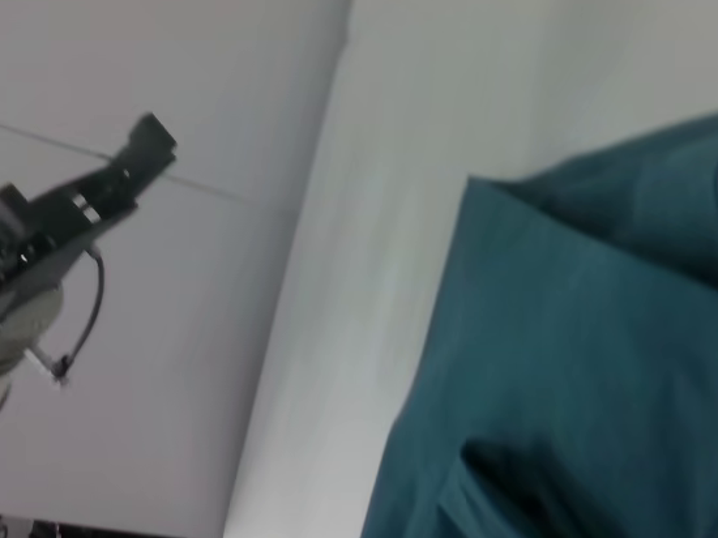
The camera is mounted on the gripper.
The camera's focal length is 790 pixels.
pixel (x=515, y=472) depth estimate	0.328 m
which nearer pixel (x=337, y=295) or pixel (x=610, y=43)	pixel (x=610, y=43)
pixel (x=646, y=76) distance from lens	0.381 m
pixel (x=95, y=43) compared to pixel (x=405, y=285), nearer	pixel (x=405, y=285)
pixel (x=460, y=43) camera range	0.611 m
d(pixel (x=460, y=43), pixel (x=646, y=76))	0.251 m
